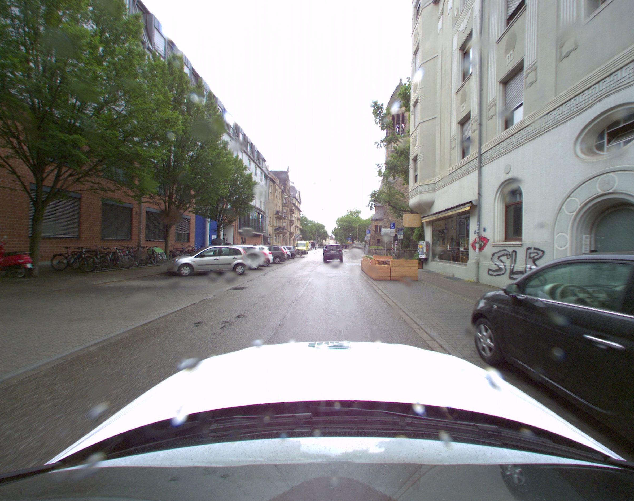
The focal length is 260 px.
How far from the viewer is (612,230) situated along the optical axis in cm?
547

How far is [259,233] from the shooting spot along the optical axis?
45.7 meters

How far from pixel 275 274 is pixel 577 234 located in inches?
475

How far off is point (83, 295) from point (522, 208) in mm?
13130

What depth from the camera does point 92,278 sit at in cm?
1028

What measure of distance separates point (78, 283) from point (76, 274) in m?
2.46

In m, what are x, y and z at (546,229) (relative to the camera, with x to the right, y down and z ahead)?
(6.37, -0.58, 6.92)

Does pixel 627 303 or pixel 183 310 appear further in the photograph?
pixel 183 310

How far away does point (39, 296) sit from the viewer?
23.1 ft

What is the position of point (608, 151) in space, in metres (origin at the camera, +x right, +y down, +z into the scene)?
(6.64, -2.23, 5.58)

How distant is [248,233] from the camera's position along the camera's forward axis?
1698 inches

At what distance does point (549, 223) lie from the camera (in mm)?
6843

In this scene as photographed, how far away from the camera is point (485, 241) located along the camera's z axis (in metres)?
9.77

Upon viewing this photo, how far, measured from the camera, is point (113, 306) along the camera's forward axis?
652cm

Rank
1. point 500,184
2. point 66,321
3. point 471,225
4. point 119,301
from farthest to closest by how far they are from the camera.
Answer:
point 471,225, point 500,184, point 119,301, point 66,321

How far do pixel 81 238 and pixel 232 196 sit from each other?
10455mm

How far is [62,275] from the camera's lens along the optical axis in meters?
10.4

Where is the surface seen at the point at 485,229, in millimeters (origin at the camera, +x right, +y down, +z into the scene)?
(6567, -829, 9788)

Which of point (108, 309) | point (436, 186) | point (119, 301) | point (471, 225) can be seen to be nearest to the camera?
point (108, 309)

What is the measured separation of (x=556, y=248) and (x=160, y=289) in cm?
1212

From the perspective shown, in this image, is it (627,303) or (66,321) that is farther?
(66,321)

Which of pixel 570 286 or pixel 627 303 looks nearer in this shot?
pixel 627 303

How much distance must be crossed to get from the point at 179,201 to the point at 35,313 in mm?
12427
